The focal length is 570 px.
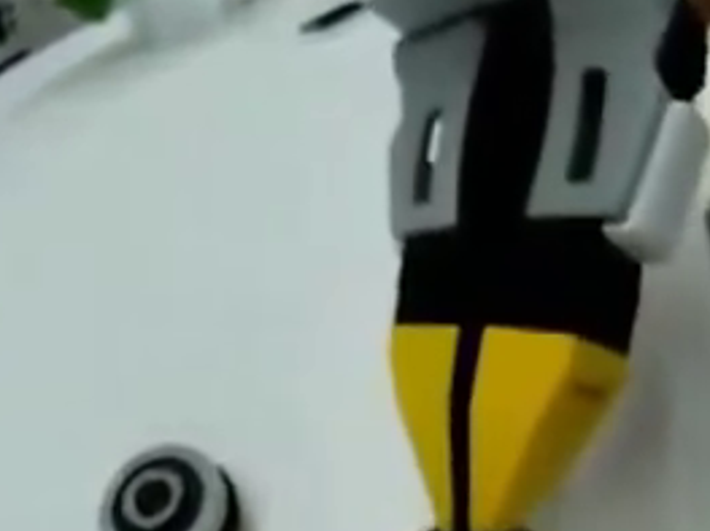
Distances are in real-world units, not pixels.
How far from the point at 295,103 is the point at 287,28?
270mm

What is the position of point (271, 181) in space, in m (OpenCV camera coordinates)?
(-0.048, -0.047, 0.320)

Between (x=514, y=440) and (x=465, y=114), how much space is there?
0.076 m

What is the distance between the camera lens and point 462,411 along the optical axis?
4.47 inches

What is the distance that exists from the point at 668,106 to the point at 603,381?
0.177 ft

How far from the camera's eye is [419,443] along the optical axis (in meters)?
0.118

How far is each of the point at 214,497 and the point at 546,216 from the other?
0.114m

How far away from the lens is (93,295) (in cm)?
26.8

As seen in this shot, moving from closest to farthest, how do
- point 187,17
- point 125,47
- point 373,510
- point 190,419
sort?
point 373,510 → point 190,419 → point 187,17 → point 125,47

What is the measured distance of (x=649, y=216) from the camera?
9.2cm

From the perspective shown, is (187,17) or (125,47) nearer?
(187,17)

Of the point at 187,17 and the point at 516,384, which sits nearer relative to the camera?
the point at 516,384

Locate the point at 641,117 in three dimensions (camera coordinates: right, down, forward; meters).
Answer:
(0.051, -0.028, 0.094)

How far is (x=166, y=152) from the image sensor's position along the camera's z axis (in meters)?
0.391

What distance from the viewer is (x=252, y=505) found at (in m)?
0.161

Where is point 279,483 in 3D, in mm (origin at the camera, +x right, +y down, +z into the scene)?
(-25, 66, 166)

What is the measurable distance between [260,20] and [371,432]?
67.1cm

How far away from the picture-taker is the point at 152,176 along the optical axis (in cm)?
36.2

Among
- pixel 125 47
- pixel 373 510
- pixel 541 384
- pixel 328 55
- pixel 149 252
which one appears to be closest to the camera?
pixel 541 384

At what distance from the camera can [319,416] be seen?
0.604 feet

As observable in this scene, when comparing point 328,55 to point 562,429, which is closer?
point 562,429

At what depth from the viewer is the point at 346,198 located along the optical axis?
29.0 centimetres

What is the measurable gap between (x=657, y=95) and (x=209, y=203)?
10.29 inches
